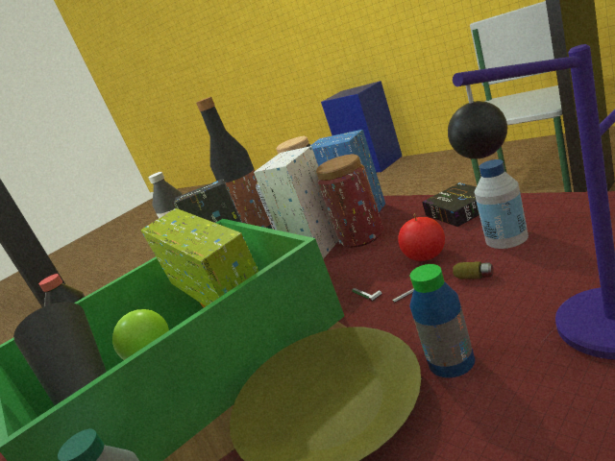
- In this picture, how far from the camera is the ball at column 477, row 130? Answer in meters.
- 0.310 m
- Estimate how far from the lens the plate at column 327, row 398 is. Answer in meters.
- 0.515 m
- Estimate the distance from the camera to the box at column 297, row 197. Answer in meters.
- 0.782 m
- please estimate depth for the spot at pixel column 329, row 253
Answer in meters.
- 0.845 m
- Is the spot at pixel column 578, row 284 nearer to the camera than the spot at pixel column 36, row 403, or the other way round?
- The spot at pixel column 578, row 284
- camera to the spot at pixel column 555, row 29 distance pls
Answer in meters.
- 1.764 m
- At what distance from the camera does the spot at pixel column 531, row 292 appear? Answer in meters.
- 0.564 m
